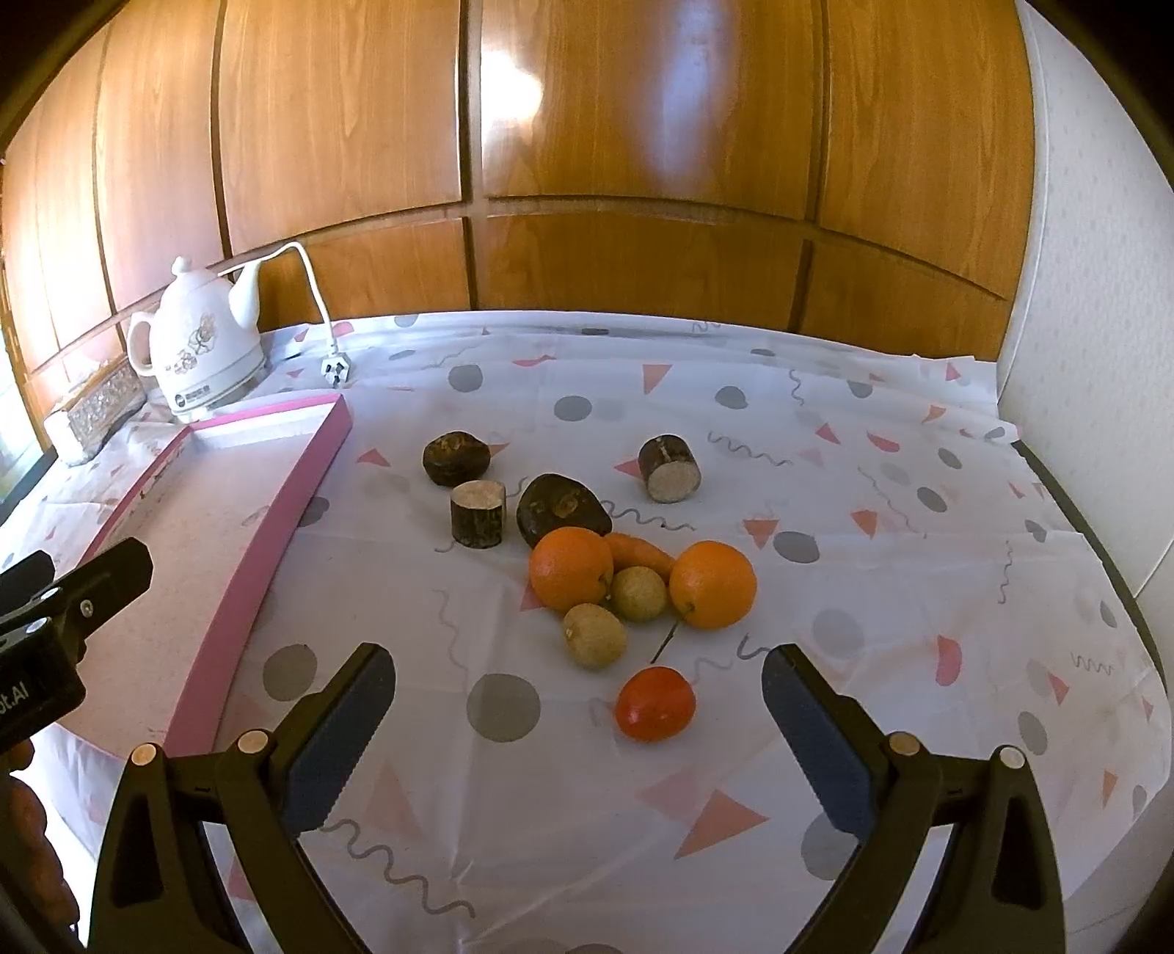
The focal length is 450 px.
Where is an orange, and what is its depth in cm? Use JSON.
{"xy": [711, 584], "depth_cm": 18.5}
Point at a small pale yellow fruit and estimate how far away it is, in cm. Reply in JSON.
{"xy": [596, 641], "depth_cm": 17.7}
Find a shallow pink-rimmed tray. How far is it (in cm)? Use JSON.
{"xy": [221, 498], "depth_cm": 26.1}
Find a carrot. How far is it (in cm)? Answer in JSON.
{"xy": [629, 551], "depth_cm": 21.9}
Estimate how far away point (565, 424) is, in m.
0.339
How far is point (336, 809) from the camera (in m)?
0.125
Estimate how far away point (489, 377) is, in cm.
37.0
